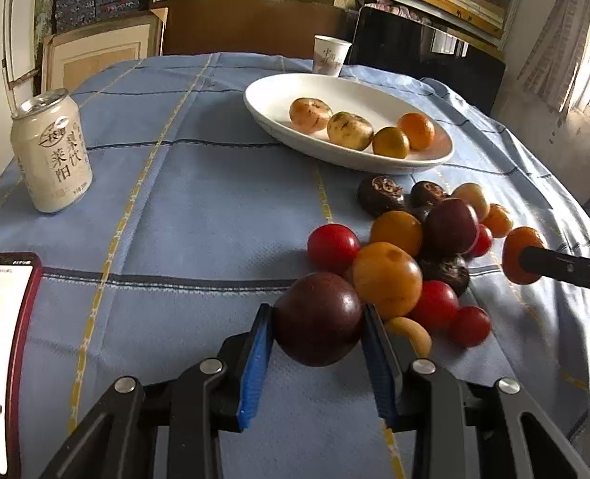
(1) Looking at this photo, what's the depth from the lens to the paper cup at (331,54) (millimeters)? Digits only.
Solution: 463
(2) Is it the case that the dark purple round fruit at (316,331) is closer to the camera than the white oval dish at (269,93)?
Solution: yes
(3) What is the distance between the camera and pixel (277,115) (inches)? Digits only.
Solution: 12.7
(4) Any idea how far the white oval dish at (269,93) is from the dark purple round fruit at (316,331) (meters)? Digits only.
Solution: 0.323
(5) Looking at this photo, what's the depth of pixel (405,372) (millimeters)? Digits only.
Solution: 75
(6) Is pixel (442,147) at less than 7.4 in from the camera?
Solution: no
